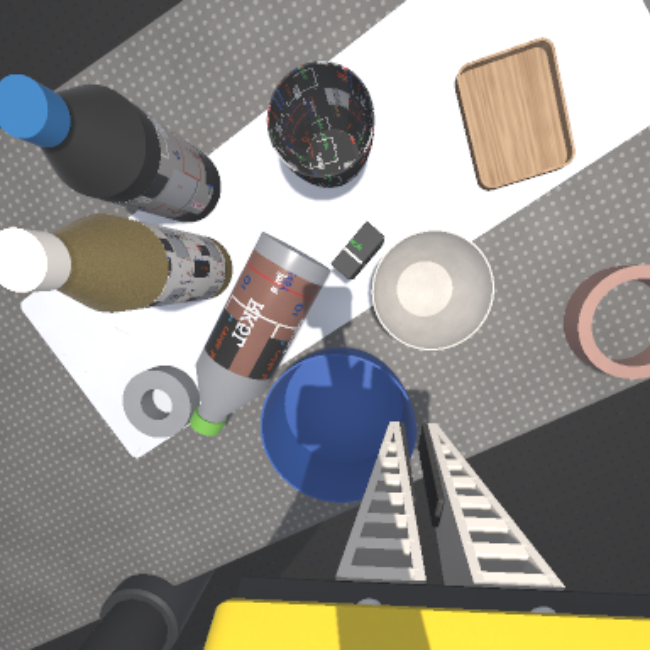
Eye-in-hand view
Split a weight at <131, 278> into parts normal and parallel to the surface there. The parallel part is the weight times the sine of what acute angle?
63 deg
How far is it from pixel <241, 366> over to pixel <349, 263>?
5 inches
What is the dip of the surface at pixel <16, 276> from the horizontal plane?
0 deg
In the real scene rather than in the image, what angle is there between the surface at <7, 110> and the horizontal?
0 deg
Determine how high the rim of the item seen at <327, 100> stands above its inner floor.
3 inches
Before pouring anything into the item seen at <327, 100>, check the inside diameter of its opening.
3 inches
